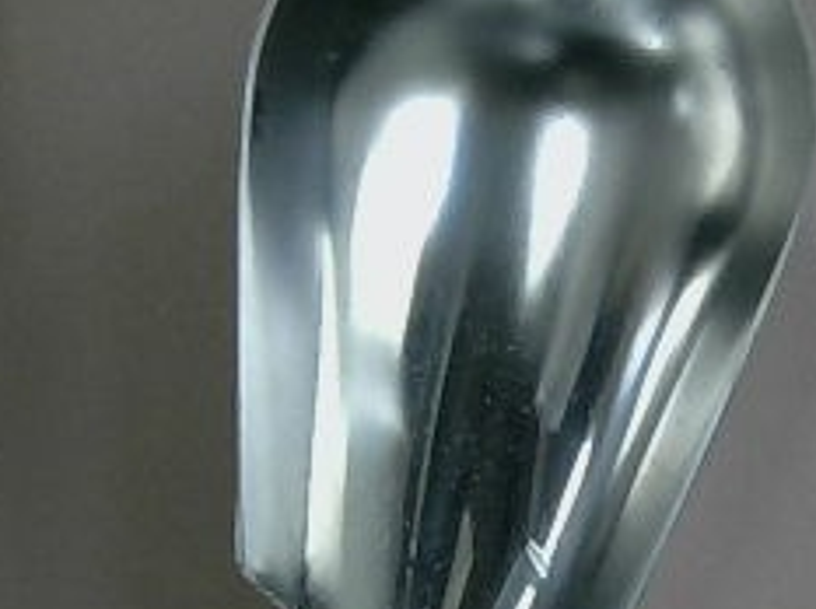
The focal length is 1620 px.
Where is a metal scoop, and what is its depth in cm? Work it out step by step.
Location: (509, 271)
Opposite edges: (238, 181), (797, 216)
Size in pixels = √((797 - 238)² + (216 - 181)²) = 560 px
True size ≈ 9.5 cm
Depth = focal length · true size / size in pixels = 1620 · 9.5 / 560 = 27.5 cm
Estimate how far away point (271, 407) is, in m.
0.281
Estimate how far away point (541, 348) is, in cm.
28.2
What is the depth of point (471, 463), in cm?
28.4
